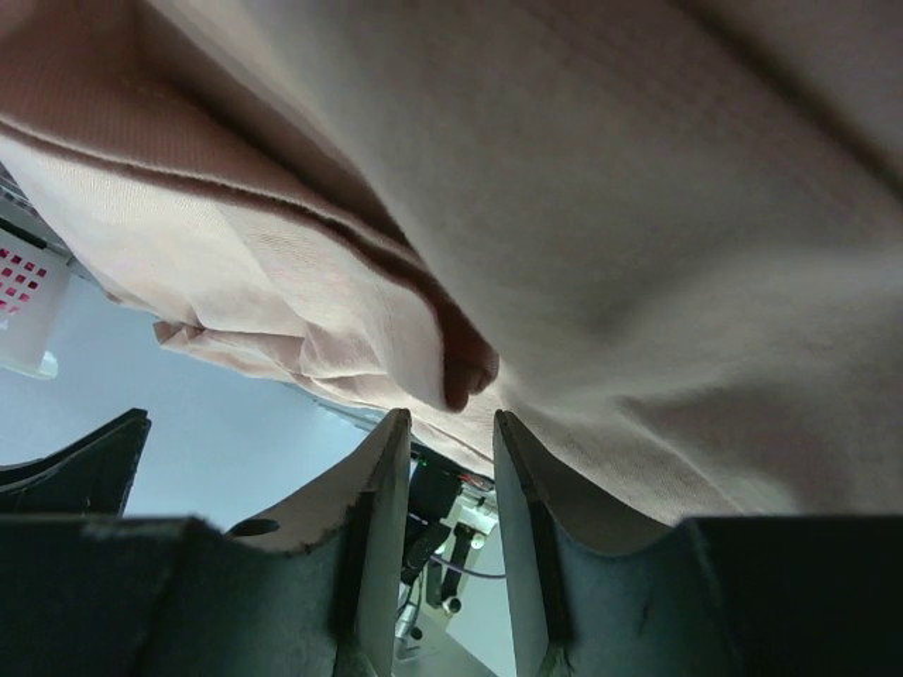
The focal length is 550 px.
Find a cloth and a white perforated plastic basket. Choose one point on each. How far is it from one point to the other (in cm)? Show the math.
Cloth: at (641, 196), depth: about 5.4 cm
White perforated plastic basket: at (33, 274), depth: about 49.2 cm
Gap across the image: about 40.3 cm
Depth gap = 49.2 - 5.4 = 43.8 cm
Total distance = sqrt(gap across the image^2 + depth gap^2) = sqrt(40.3^2 + 43.8^2) = 59.5 cm
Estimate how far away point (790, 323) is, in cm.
6.1
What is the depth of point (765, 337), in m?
0.07
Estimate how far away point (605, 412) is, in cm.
11.1
